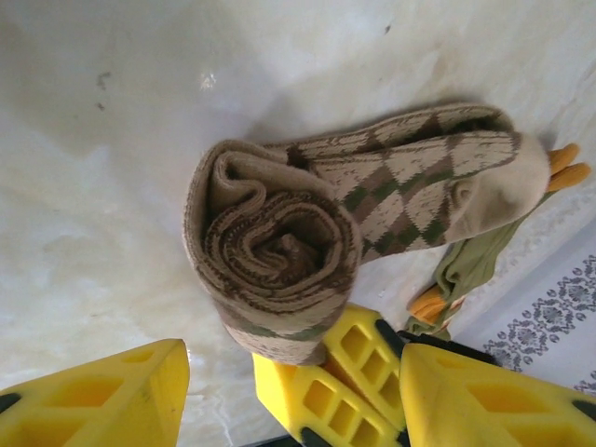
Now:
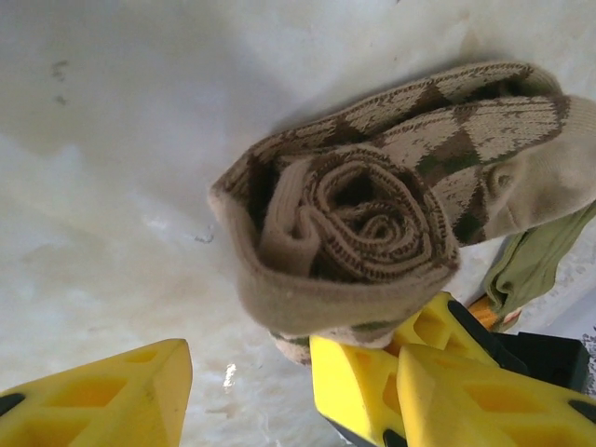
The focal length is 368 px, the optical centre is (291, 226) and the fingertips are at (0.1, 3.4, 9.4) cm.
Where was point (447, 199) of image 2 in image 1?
[421, 207]
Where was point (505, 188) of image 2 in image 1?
[465, 200]
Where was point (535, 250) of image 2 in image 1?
[480, 245]
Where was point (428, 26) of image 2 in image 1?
[409, 53]
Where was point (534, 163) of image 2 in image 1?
[484, 182]
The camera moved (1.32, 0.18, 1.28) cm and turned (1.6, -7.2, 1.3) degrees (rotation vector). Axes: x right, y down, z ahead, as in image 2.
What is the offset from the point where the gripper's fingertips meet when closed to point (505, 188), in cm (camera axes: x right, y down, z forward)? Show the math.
In image 1: (465, 200)
Lens distortion: too large to triangulate
Depth ≈ 12.2 cm
Right of the camera = (x − centre x) × depth / focal length = (505 − 291) × 12.2 / 368 = 7.1 cm
Down from the camera = (y − centre y) × depth / focal length = (188 − 226) × 12.2 / 368 = -1.3 cm
From the fingertips = (right, down, depth) − fingertips = (7.1, -1.3, 12.2) − (0.1, 3.4, 9.4) = (7.0, -4.7, 2.8) cm
Would the fingertips close on that exact spot? no
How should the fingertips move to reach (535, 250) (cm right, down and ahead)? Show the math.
In image 1: (480, 245)
Lens distortion: small
Without the rotation = (480, 245) rotated by (-1.6, 7.2, -1.3) degrees = (544, 252)
Shift in x = 544 − 535 = 9 px, too small to triangulate
Depth ≈ 25.6 cm
Right of the camera ≈ 17.2 cm
Down from the camera ≈ 1.7 cm
From the fingertips = (right, down, depth) − fingertips = (17.2, 1.7, 25.6) − (0.1, 3.4, 9.4) = (17.1, -1.7, 16.2) cm
Would the fingertips close on that exact spot? no
